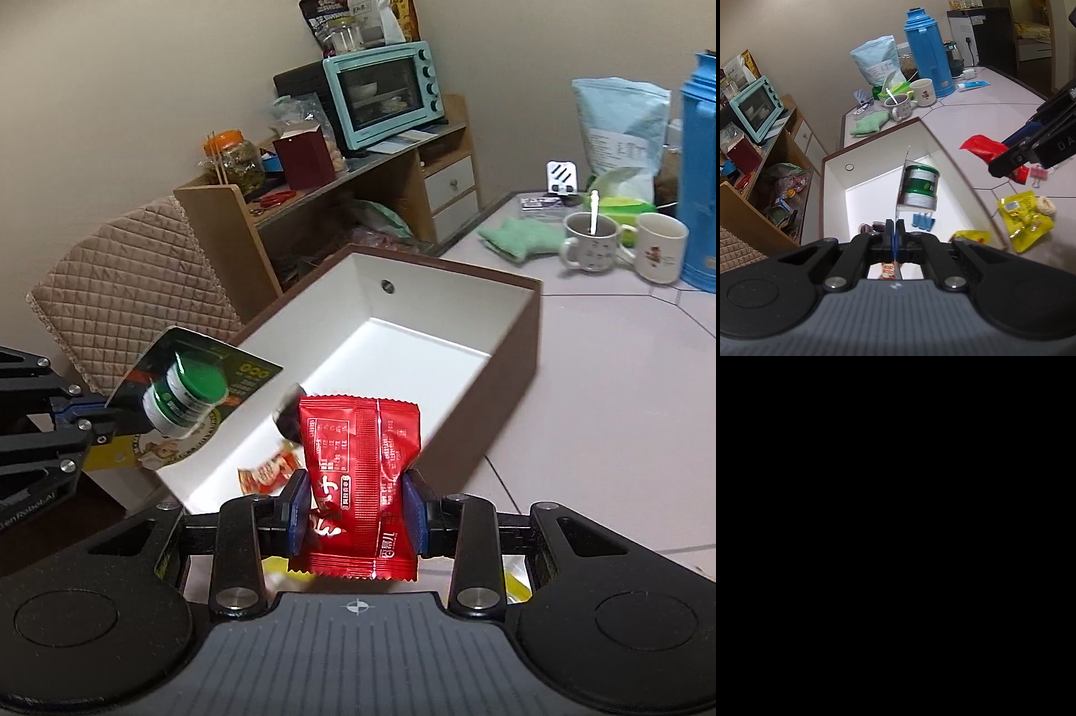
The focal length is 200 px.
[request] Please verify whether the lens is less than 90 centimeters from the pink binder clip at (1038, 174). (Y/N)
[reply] Y
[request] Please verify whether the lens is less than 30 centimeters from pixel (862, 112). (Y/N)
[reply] N
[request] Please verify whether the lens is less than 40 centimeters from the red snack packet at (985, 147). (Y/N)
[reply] Y
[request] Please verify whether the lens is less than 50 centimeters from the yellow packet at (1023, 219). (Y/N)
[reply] Y
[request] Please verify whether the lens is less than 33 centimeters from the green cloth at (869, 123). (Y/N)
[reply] N
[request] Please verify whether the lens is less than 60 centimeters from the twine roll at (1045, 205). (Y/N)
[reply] Y
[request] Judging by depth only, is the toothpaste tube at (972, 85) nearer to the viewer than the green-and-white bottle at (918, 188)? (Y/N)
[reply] N
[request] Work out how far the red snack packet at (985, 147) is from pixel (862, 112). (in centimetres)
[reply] 66.2 centimeters
